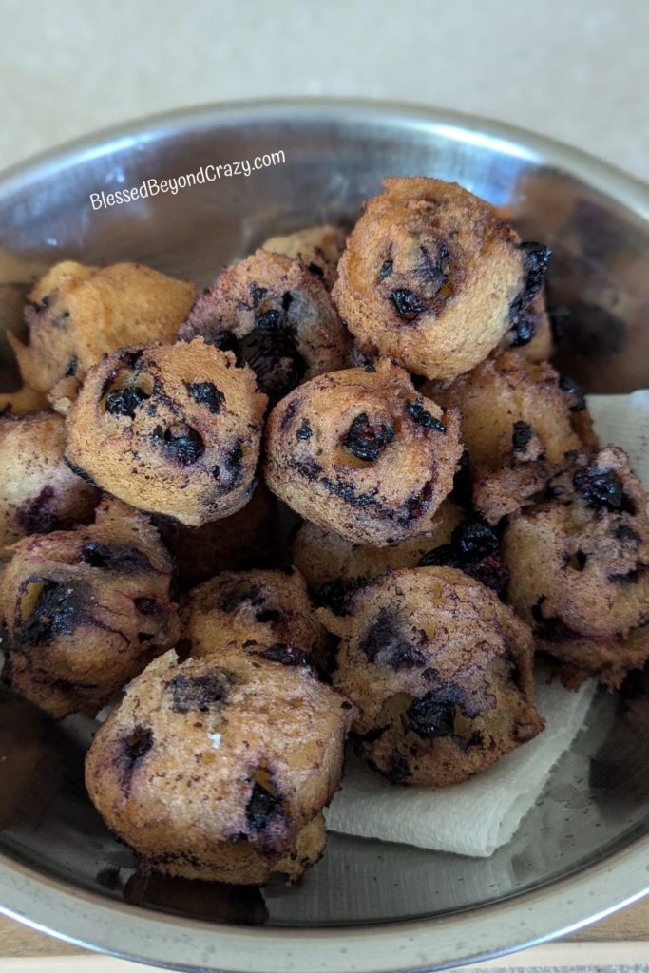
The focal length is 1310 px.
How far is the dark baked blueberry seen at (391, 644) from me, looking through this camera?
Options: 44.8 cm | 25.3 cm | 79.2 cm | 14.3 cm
25.3 cm
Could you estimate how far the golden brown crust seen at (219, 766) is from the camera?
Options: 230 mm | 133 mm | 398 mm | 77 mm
230 mm
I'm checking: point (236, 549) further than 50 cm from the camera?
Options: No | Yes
No
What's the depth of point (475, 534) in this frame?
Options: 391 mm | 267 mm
267 mm
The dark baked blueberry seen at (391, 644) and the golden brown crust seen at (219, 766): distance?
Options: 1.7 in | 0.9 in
1.7 in
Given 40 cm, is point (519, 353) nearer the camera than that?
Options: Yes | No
Yes
